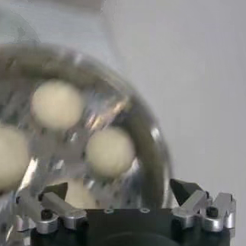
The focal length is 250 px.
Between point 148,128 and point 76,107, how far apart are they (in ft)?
0.370

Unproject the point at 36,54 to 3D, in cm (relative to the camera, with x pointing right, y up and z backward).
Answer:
(-12.0, 9.5, -34.2)

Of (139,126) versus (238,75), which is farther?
(238,75)

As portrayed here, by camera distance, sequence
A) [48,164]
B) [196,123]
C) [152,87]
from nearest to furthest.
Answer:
1. [48,164]
2. [196,123]
3. [152,87]

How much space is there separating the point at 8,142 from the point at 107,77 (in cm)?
17.7

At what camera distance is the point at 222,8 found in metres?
0.513

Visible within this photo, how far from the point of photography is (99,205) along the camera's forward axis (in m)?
0.326

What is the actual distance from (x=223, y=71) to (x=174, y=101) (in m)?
0.142

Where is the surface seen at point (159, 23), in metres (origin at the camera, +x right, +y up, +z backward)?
(0.093, 0.256, -0.653)

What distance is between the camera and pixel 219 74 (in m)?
0.525

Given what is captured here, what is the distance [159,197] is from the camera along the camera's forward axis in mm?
339

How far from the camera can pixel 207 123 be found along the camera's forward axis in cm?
55.2

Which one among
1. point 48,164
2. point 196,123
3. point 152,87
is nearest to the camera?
point 48,164

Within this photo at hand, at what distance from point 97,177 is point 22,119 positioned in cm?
13.3

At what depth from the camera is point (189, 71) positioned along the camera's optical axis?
1.919 feet

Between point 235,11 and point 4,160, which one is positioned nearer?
point 4,160

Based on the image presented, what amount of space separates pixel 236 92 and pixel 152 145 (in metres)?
0.235

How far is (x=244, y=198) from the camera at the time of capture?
0.495 meters

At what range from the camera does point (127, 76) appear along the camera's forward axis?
759mm

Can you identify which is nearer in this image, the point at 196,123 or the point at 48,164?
the point at 48,164

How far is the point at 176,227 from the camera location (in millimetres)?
149

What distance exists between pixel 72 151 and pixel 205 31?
391mm

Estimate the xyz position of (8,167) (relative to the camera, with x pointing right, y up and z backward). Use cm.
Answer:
(-12.9, -5.0, -27.4)
